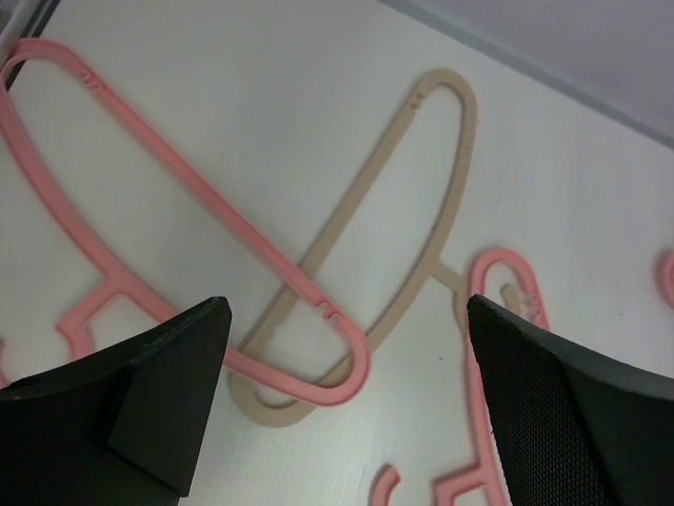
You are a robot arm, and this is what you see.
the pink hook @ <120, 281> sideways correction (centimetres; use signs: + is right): -18.3
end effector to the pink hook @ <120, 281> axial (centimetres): 11.4
